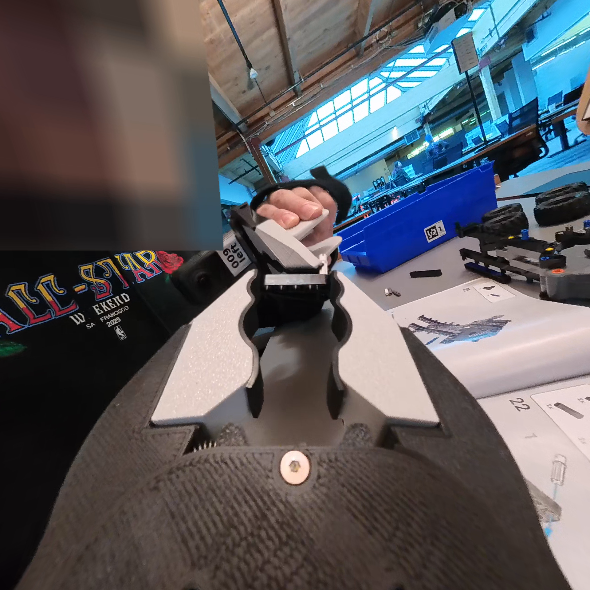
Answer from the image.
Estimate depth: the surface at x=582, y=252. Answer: 19.9 cm.
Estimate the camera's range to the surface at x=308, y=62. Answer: 432.3 cm.
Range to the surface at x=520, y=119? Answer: 297.7 cm.
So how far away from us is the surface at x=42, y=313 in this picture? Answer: 23.3 cm.
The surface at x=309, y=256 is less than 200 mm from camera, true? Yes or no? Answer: Yes.
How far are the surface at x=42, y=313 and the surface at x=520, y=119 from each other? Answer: 455.5 cm.
